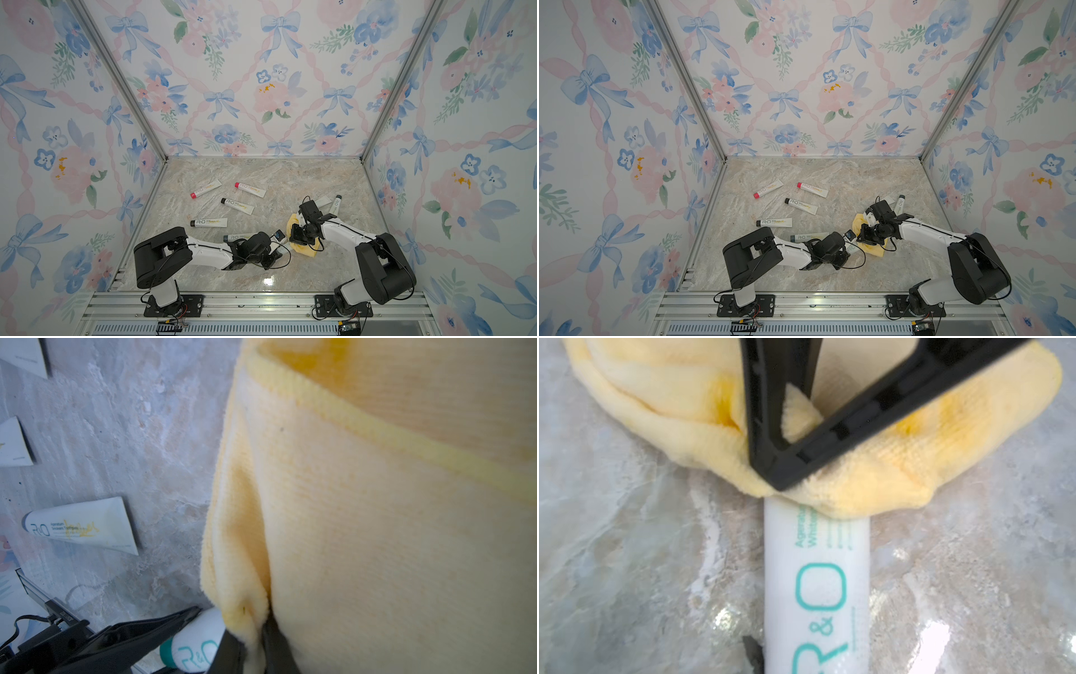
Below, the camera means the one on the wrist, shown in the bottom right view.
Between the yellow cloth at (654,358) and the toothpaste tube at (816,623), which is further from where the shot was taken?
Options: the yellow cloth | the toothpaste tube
the yellow cloth
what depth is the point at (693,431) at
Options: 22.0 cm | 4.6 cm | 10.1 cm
10.1 cm
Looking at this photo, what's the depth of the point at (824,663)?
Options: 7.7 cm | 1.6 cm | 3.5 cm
7.7 cm
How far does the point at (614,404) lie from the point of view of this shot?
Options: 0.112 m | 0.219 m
0.112 m
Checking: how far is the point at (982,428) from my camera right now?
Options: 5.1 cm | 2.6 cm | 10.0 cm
10.0 cm
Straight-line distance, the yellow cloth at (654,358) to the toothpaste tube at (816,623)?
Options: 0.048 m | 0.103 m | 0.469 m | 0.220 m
0.103 m
